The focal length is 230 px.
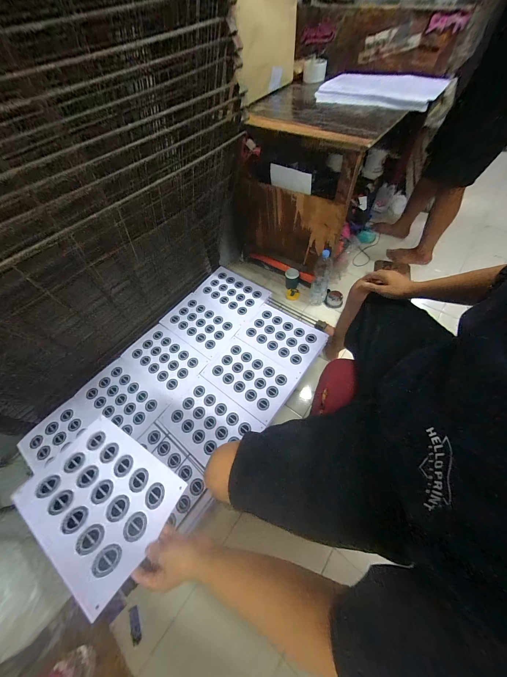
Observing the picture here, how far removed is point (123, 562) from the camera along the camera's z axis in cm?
39.2

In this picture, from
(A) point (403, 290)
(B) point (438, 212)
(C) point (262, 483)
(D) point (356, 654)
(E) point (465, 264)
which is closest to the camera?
(D) point (356, 654)

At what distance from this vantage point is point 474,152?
3.771ft

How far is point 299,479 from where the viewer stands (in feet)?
1.379

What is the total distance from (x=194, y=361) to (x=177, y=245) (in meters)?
0.498

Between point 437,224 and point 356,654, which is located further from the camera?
point 437,224

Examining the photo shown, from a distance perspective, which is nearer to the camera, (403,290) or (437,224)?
(403,290)

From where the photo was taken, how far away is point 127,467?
0.507 meters

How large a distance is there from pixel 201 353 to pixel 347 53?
123.1 cm

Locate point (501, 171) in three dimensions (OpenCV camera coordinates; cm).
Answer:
(180.2, -121.1, 164.8)

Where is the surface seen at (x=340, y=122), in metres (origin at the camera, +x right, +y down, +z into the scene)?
(0.258, -0.643, 0.675)

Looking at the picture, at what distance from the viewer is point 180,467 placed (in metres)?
0.728

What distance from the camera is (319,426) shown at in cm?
49.7

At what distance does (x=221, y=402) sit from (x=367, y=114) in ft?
3.342

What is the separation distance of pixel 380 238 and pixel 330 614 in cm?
170.6

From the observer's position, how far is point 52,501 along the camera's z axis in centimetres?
46.6

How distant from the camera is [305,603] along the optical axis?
275 mm

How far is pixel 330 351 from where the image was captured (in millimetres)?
1032

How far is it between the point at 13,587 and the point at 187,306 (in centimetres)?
101.8

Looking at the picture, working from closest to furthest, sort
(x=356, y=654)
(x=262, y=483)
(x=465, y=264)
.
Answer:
(x=356, y=654) → (x=262, y=483) → (x=465, y=264)

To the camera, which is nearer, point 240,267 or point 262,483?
point 262,483

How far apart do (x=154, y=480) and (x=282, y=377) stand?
1.681 feet

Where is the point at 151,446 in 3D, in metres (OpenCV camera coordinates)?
(-0.345, 0.365, 0.769)
